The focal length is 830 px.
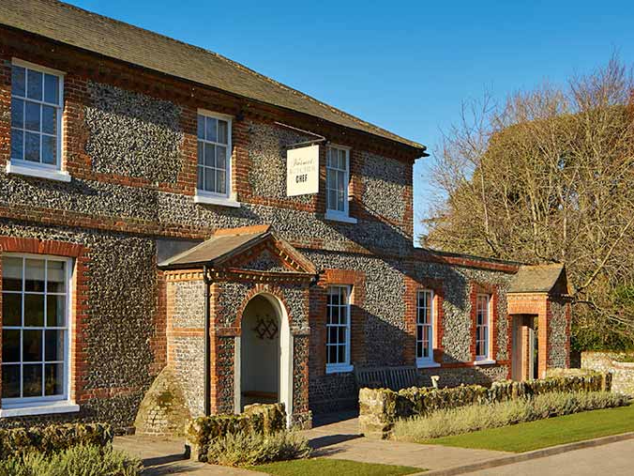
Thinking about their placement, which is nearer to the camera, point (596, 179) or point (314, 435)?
point (314, 435)

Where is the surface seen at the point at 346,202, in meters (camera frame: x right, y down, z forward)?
(0.72, -0.87, 20.24)

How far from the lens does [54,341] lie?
13.7 m

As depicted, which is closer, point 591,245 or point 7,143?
point 7,143

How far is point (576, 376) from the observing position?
69.7 feet

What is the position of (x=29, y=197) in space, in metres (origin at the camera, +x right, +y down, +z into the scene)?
(-4.62, -0.65, 13.35)

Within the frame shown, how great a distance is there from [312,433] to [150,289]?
13.5 ft

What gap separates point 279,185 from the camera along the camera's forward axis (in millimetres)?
18119

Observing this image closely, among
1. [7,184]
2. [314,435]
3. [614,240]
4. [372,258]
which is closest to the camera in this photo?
[7,184]

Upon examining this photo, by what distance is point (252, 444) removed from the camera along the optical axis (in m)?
12.2

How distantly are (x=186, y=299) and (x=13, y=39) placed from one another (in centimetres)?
524

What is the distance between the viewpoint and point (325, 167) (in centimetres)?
1967

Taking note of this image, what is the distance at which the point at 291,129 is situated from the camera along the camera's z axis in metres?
18.4

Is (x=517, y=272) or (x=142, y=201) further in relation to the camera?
(x=517, y=272)

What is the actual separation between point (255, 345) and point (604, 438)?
711 centimetres

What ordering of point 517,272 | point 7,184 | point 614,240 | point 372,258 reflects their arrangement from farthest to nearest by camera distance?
point 614,240 > point 517,272 > point 372,258 > point 7,184

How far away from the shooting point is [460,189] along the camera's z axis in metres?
35.1

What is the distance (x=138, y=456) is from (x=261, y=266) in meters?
4.52

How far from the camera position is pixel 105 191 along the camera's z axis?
47.6 feet

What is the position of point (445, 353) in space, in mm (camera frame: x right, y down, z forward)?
(3526, 3178, 22982)

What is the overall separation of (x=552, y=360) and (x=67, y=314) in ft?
52.0

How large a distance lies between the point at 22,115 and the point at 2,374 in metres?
4.15

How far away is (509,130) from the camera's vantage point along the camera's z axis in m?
35.5
